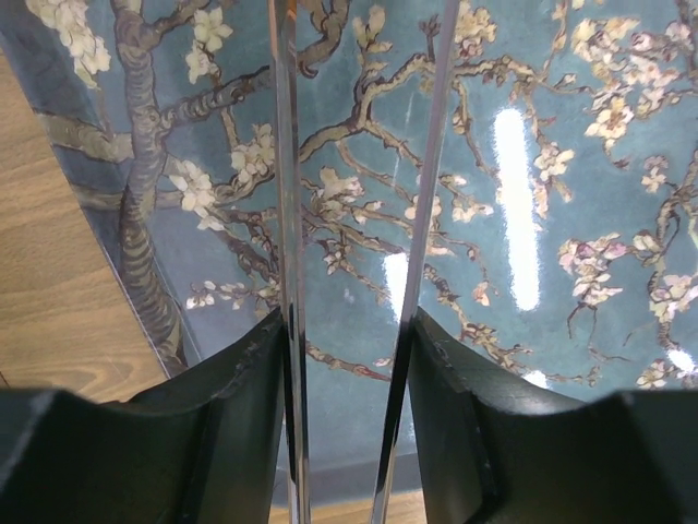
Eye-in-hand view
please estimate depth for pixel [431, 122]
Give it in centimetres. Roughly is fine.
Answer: Looks like 18 centimetres.
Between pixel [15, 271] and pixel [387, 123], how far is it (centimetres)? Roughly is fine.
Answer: Roughly 20 centimetres in a straight line.
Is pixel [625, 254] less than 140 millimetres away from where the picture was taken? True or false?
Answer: False.
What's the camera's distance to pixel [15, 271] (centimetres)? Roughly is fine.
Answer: Depth: 22 centimetres.
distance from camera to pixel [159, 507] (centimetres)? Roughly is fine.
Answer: It's about 6 centimetres away.
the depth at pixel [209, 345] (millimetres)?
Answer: Approximately 222 millimetres.
